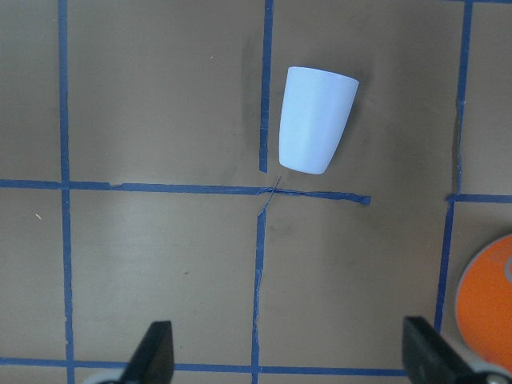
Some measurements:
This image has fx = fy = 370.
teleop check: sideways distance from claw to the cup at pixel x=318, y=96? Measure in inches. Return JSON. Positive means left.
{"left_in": -1.9}
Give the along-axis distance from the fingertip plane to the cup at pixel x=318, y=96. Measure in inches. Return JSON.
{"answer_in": 9.4}
